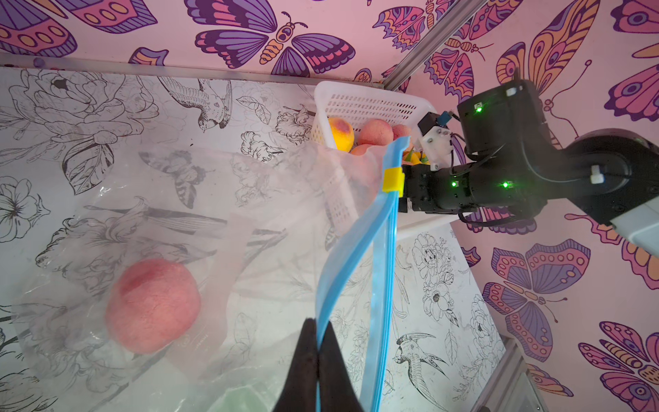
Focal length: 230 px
camera to the point at (436, 46) distance pls
In cm, please.
About 58.8 cm
Does the point at (422, 252) or the point at (285, 287) sit farther from the camera?
The point at (422, 252)
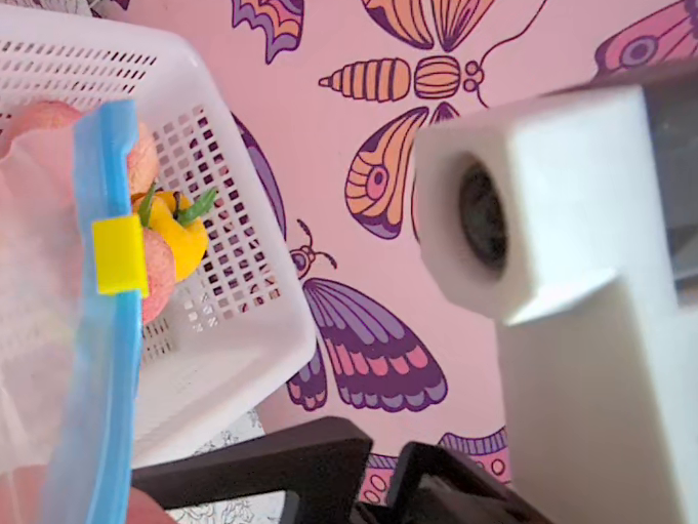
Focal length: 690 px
camera to the point at (267, 249) distance pls
In cm, please.
About 58.6 cm
Does the point at (594, 407) or the point at (536, 27) sit farther from the camera?
The point at (536, 27)
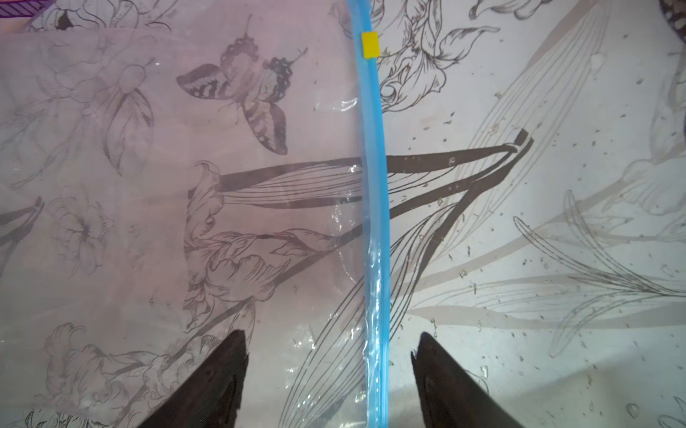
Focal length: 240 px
camera to the point at (506, 283) distance pls
In cm, please.
About 13.5 cm
Does the point at (72, 221) or the point at (563, 24) sit farther from the camera?
The point at (72, 221)
